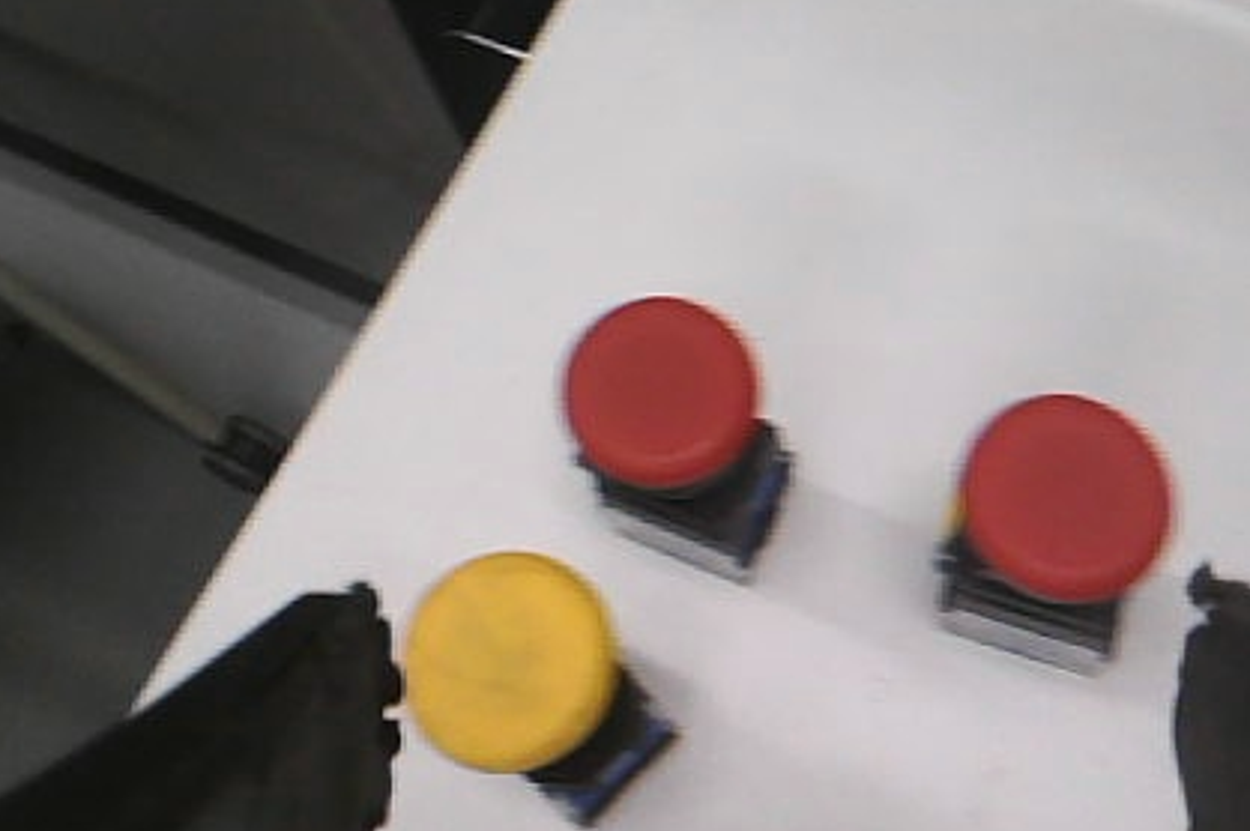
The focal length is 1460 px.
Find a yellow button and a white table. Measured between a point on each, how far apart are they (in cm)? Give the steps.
Yellow button: at (512, 656), depth ~ 25.4 cm
White table: at (1090, 150), depth ~ 37.5 cm
Offset in the image plane ~ 16.2 cm
Depth offset = 37.5 - 25.4 = 12.1 cm
Total distance = sqrt(offset in the image plane**2 + depth offset**2) = sqrt(16.2**2 + 12.1**2) = 20.2 cm
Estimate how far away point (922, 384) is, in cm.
35.2
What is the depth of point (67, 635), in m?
1.090
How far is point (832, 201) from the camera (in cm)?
37.4
